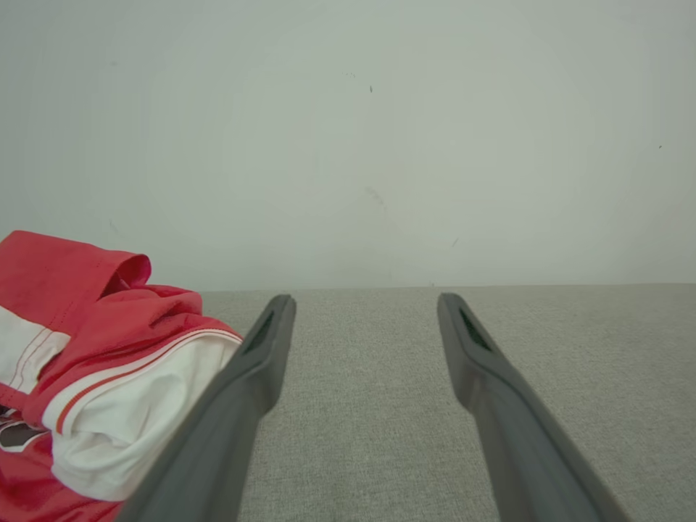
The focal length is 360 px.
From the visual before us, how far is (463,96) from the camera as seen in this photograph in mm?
532

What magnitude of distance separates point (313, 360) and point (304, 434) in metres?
0.071

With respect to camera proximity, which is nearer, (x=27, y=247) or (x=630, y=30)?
(x=27, y=247)

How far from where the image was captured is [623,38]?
1.710ft

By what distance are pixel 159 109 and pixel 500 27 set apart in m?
0.501

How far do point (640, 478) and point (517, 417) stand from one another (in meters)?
0.235

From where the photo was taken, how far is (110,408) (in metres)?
0.168

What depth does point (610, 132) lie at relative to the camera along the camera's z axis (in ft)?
1.924

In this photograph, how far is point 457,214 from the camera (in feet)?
2.019

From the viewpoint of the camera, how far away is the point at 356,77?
50.3 centimetres

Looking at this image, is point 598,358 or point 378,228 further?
point 378,228

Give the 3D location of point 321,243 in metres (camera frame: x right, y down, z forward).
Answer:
(-0.045, -0.030, 0.601)

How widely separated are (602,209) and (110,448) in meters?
0.783

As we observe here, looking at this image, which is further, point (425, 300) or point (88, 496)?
point (425, 300)

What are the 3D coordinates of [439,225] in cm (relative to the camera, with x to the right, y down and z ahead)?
(15.9, -6.2, 61.9)

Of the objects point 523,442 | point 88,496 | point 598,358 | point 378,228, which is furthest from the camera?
point 378,228

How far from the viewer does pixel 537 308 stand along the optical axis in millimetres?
401

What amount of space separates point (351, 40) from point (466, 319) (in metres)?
0.509

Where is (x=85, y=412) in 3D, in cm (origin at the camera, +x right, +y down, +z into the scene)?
(-12.2, 7.1, 16.6)

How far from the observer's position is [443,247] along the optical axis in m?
0.639

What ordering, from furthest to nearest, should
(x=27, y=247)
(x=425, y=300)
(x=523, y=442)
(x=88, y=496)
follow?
(x=425, y=300) → (x=27, y=247) → (x=88, y=496) → (x=523, y=442)

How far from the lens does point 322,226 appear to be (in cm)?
58.9

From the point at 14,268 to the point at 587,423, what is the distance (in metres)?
0.393
